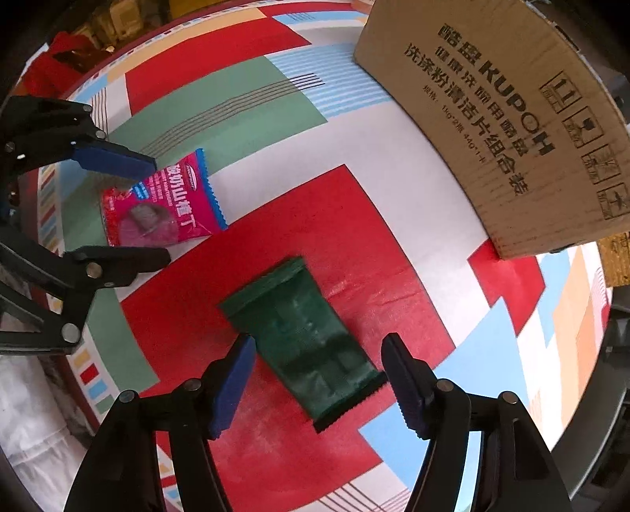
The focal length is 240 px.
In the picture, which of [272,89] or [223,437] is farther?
[272,89]

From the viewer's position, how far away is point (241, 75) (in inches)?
5.85

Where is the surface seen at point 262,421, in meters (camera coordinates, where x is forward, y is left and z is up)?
(0.123, 0.034, -0.090)

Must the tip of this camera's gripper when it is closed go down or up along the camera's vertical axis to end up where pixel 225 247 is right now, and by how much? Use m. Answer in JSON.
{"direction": "up", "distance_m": 0.050}

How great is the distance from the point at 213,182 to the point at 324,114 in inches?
3.75

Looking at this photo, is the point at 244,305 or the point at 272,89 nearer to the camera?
the point at 244,305

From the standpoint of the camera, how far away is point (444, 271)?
0.154 metres

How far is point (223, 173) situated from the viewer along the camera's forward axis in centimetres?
13.7

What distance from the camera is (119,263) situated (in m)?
0.080

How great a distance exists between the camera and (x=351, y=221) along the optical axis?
0.146 m

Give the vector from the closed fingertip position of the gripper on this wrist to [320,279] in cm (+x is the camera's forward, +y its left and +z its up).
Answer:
(1.0, 0.0, 3.2)

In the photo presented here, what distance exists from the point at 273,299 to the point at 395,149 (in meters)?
0.138

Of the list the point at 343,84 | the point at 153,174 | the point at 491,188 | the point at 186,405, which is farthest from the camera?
the point at 343,84

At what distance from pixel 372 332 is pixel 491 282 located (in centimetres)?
11.4

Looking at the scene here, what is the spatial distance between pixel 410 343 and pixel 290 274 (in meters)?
0.087

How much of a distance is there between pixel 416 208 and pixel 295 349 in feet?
0.399

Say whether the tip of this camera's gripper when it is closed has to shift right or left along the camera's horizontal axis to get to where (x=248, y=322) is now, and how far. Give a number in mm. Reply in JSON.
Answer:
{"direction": "left", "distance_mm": 38}

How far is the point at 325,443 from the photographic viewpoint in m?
0.127

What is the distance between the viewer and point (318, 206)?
0.144 metres

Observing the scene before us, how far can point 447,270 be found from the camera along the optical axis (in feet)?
0.506

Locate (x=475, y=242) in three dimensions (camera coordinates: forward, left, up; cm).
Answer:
(16.2, -12.3, 2.2)

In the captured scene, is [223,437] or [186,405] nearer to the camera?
[186,405]

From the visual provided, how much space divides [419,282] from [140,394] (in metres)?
0.199

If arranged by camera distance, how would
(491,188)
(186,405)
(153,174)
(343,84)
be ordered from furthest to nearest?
(343,84)
(491,188)
(153,174)
(186,405)

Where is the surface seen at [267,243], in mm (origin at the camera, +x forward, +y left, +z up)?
(137, 29, 16)

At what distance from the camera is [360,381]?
124 millimetres

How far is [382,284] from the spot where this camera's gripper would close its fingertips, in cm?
5.0
